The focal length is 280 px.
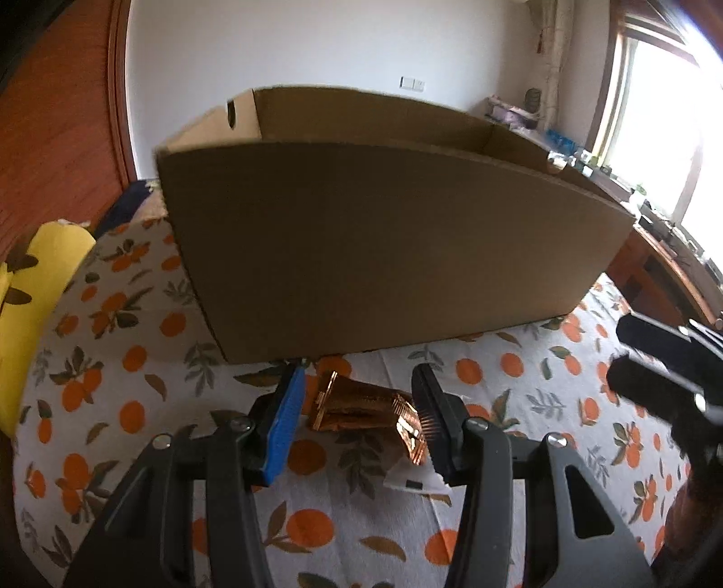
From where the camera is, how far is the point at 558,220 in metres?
0.109

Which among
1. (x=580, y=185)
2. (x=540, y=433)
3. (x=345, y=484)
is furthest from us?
(x=580, y=185)

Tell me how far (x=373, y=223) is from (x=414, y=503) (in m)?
0.128

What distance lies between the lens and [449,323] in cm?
16.2

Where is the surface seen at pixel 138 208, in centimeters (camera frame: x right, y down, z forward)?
(-66.4, -27.6, 60.4)

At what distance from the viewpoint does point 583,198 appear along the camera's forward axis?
0.331 feet

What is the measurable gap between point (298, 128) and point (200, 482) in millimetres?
309

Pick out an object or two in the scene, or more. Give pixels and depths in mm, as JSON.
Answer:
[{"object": "bedsheet", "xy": [136, 362], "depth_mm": 131}, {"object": "box", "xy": [389, 253], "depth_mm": 105}, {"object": "shiny snack packet", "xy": [368, 414], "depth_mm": 123}]

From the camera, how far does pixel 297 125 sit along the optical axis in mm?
245

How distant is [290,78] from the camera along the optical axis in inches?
49.78

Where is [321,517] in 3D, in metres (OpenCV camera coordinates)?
(-0.017, 0.099, 0.098)

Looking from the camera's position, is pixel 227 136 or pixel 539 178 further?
pixel 227 136

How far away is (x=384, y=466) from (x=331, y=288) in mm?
90

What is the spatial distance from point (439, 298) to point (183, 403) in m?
0.151

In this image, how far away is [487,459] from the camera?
60 millimetres

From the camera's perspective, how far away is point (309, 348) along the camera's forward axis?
0.147 metres

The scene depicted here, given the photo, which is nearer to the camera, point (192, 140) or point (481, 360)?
point (192, 140)

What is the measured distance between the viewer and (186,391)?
12.8 centimetres
